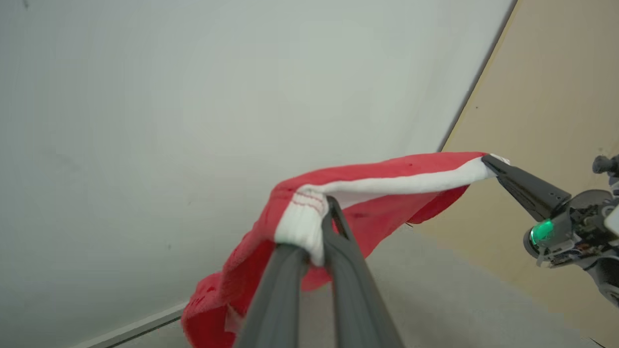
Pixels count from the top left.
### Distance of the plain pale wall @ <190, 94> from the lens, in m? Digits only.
0.301

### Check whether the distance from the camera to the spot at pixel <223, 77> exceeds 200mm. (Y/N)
Y

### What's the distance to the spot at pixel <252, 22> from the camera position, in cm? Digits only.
31.0

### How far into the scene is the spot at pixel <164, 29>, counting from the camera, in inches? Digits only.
10.0

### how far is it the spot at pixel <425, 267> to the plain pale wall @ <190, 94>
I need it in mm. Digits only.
529

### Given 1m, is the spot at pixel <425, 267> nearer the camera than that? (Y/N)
Y

